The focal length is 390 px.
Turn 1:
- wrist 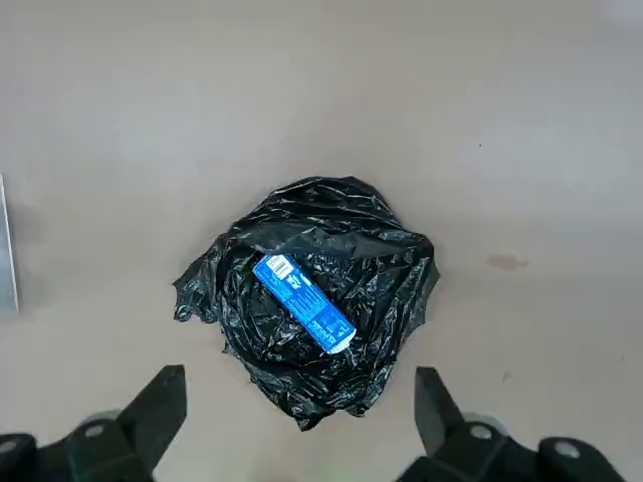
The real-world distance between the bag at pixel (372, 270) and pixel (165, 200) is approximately 0.347 m.
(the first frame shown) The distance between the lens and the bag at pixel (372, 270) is 0.629 m.
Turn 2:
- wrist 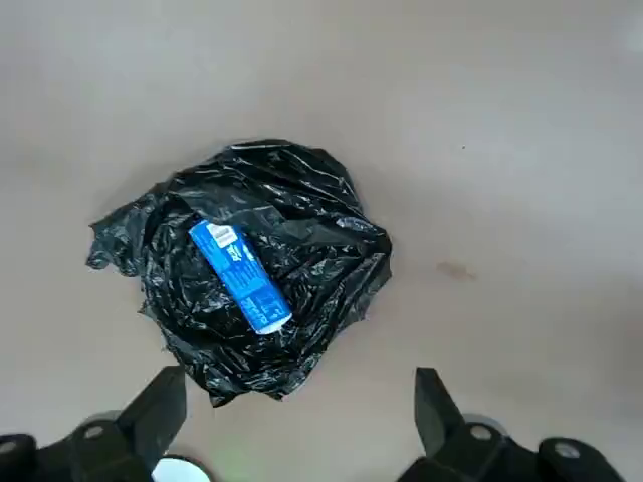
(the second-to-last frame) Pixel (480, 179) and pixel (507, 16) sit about 0.240 m from each other.
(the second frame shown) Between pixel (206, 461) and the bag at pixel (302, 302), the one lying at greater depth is pixel (206, 461).
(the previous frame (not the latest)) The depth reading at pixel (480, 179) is 0.617 m.
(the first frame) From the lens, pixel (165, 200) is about 0.614 m away.
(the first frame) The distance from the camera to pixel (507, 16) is 0.574 m.
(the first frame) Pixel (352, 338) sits 0.655 m from the camera.
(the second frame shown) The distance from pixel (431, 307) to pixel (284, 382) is 0.265 m.
